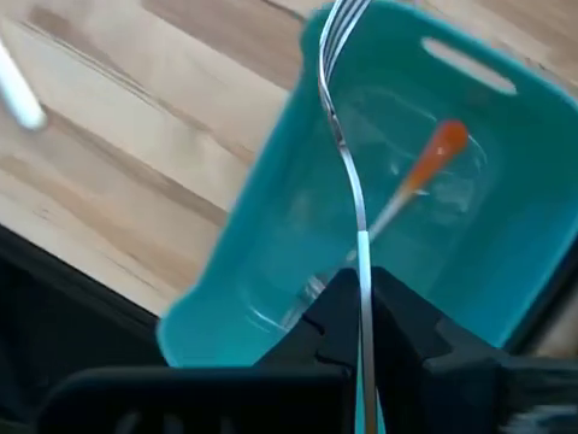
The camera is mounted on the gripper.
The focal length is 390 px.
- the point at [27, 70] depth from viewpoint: 11 in
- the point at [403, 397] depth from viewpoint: 3 in
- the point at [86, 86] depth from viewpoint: 11 in
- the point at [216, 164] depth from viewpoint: 10 in
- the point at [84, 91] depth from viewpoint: 11 in
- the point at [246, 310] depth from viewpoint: 11 in
